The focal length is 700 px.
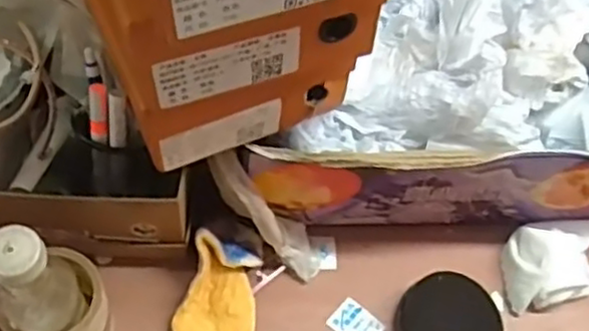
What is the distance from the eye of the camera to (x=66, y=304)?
53.7 cm

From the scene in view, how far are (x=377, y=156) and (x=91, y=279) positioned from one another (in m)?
0.259

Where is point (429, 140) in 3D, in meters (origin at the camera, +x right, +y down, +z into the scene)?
(0.120, -0.022, 0.637)

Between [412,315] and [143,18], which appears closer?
[143,18]

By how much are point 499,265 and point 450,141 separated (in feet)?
0.481

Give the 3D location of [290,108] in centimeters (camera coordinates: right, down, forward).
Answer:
(-0.4, -4.5, 55.7)

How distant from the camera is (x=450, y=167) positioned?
599mm

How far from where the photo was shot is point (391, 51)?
0.643 m

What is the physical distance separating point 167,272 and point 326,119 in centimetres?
21.3

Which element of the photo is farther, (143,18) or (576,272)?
(576,272)

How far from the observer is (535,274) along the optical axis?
2.182ft

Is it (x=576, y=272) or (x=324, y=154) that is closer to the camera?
(x=324, y=154)

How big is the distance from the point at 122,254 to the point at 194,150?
15.7 cm

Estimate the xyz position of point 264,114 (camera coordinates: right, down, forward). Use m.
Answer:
(-0.024, -0.039, 0.547)

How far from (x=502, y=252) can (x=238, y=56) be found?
37.3 centimetres

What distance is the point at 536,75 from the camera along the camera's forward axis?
676 mm

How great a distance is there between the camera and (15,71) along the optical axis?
616 mm

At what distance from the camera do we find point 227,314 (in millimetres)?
636

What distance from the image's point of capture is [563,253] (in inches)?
26.60

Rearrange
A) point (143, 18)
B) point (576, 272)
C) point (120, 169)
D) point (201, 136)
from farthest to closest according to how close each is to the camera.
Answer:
1. point (576, 272)
2. point (120, 169)
3. point (201, 136)
4. point (143, 18)

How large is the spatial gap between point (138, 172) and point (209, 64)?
0.211 metres

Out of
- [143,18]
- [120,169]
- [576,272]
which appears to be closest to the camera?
[143,18]

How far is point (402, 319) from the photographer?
2.106 feet
